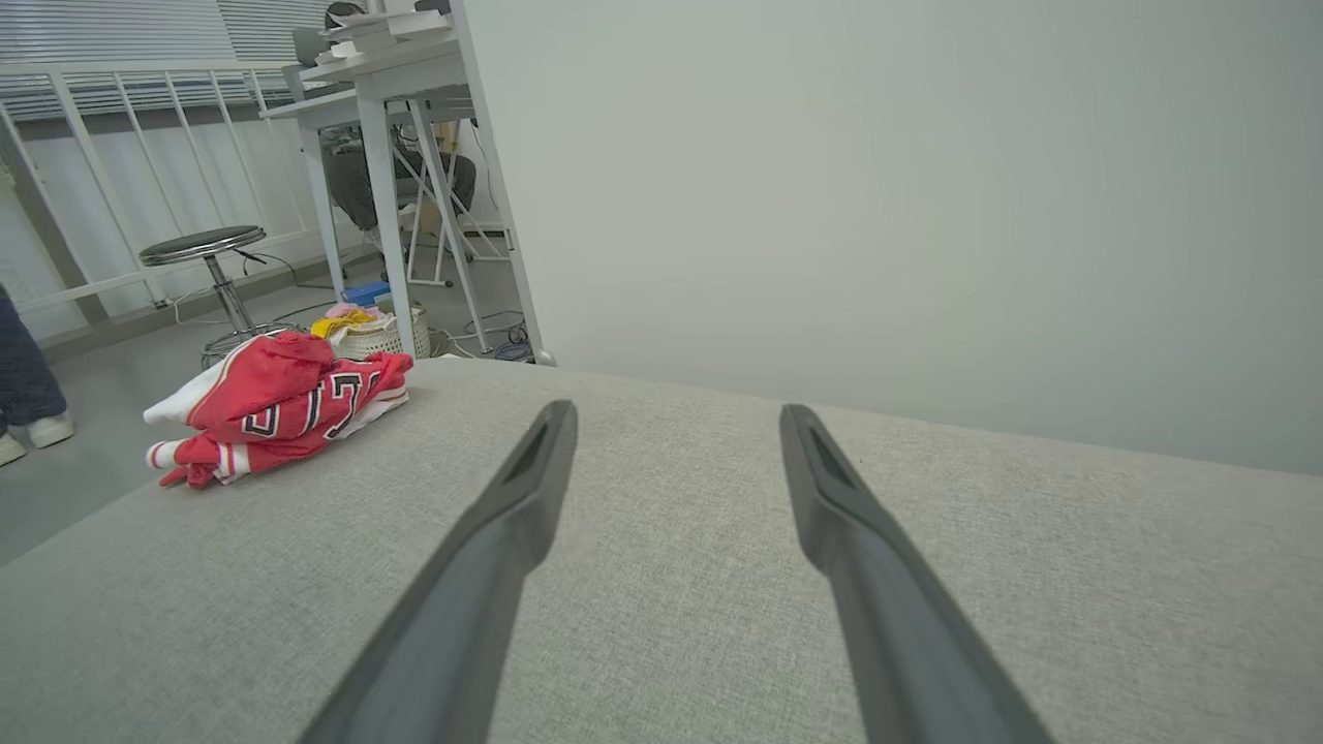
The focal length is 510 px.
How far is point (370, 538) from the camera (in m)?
0.319
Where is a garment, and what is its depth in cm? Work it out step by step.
Position in the image: (280, 413)
Edge pixels: (256, 337), (295, 460)
Size in pixels = sqrt((295 - 256)**2 + (460 - 337)**2) = 129 px
True size ~ 10.3 cm
Distance from the camera = focal length * true size / size in pixels = 510 * 10.3 / 129 = 40.7 cm
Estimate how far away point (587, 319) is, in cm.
81.4
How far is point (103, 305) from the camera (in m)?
2.188
